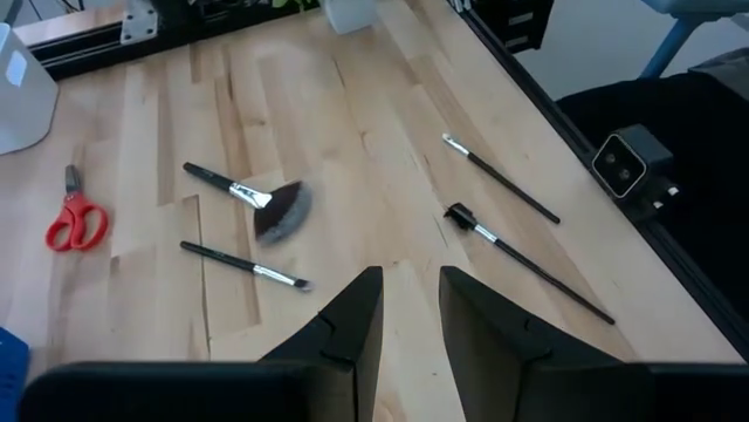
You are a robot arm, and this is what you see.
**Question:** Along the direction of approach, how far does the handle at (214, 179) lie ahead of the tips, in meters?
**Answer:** 0.274

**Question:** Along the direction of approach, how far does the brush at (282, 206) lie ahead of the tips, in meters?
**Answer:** 0.231

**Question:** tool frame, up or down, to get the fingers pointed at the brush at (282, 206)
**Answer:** down

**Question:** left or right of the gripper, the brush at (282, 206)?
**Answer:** left

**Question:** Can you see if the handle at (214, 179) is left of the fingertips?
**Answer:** yes

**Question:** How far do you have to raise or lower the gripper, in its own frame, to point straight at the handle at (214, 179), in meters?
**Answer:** 0.042 down

